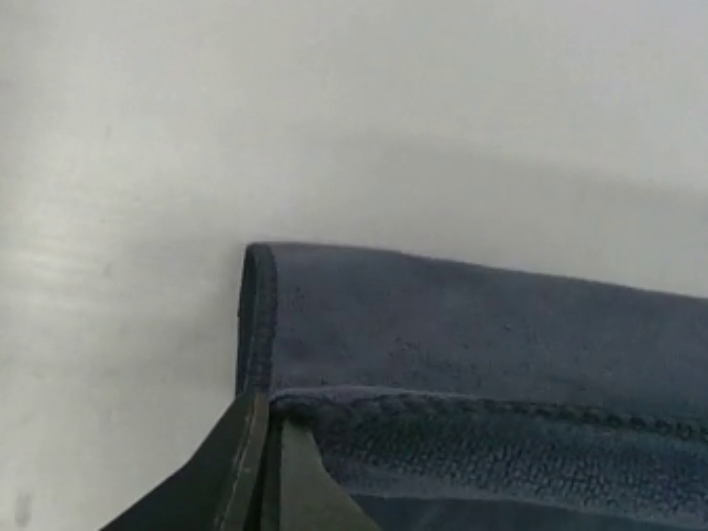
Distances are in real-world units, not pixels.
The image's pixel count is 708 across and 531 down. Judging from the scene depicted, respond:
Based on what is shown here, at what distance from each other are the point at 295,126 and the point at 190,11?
0.053 meters

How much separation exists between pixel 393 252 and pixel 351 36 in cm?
7.8

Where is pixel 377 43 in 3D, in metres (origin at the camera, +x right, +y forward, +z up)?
(0.008, 0.302, 0.079)

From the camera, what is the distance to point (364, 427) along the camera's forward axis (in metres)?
0.156

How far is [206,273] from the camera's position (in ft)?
0.944

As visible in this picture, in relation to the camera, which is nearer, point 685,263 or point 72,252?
point 72,252

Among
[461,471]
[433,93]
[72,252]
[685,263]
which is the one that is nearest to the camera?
[461,471]

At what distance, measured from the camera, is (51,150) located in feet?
0.907

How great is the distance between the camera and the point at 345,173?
0.299m

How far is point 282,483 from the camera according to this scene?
99 millimetres

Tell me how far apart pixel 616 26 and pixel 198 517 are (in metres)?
0.286

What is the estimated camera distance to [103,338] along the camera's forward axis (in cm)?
28.0

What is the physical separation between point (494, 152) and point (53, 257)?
0.162m

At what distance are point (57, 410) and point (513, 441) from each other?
170 mm

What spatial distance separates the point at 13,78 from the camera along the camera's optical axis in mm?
274

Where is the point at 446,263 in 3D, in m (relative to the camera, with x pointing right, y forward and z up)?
(0.032, 0.298, 0.000)

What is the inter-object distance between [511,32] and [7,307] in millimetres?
205

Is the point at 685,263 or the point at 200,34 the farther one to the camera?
the point at 685,263

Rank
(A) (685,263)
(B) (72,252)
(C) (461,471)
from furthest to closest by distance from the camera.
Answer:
(A) (685,263), (B) (72,252), (C) (461,471)

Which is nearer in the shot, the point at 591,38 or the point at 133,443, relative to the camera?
the point at 133,443

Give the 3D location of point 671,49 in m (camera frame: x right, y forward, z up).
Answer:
(0.120, 0.328, 0.081)

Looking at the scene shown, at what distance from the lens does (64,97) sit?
27.8cm

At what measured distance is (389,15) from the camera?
303mm
